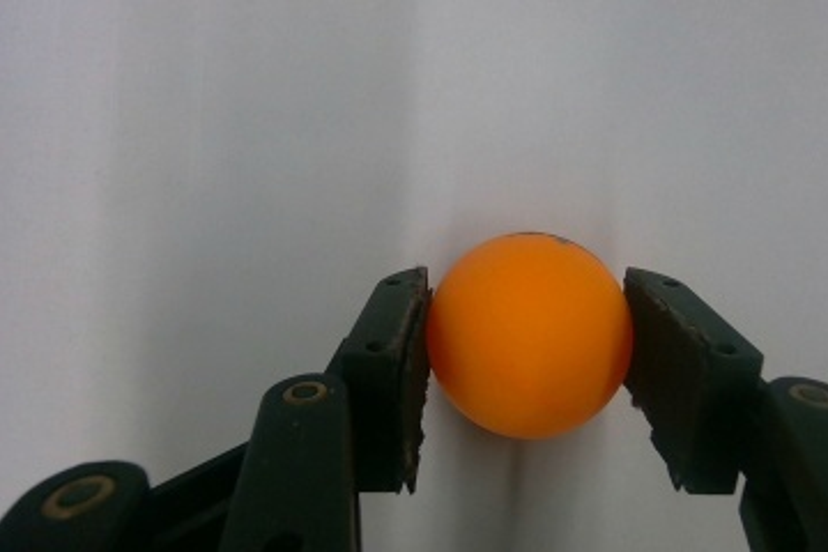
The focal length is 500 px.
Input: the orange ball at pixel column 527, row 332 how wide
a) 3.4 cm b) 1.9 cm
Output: a
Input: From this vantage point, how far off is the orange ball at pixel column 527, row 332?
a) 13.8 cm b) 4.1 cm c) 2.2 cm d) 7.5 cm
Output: d
